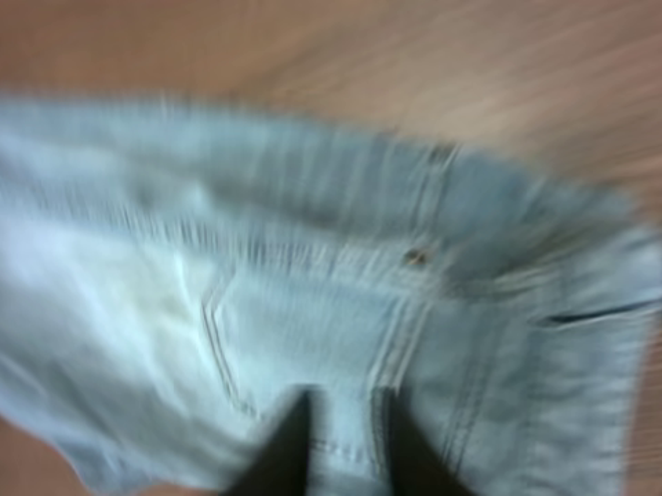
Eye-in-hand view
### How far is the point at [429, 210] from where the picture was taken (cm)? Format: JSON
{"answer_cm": 25.3}

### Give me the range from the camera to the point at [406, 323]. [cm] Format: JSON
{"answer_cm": 25.9}

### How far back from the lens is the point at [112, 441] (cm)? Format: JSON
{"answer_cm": 32.3}

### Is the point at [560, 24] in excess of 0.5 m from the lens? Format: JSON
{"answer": false}

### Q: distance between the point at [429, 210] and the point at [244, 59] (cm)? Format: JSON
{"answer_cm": 14.9}

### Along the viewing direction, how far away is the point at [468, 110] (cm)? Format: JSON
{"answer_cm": 24.4}

